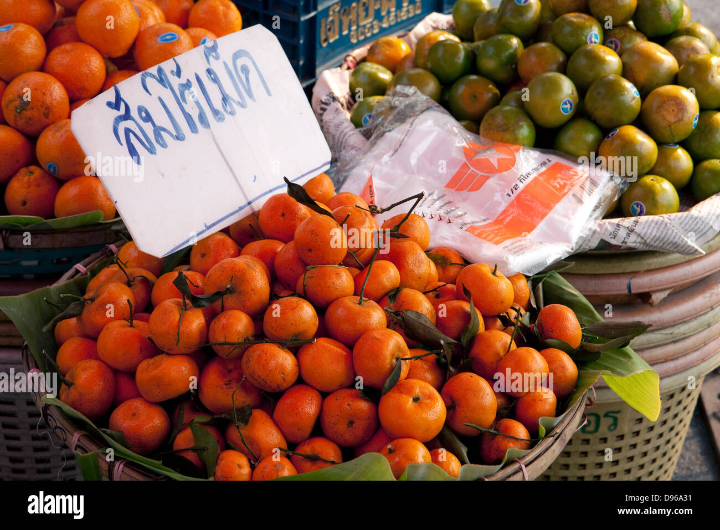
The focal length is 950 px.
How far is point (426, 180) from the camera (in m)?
1.023
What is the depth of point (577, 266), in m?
0.974
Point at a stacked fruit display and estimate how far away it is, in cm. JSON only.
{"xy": [314, 347], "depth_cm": 72.3}
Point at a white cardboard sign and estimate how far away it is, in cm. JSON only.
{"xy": [201, 139], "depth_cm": 85.6}
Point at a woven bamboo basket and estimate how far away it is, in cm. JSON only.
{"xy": [139, 472], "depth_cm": 68.5}
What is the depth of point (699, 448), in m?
1.267
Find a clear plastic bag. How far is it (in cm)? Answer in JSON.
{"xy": [477, 186], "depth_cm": 100.4}
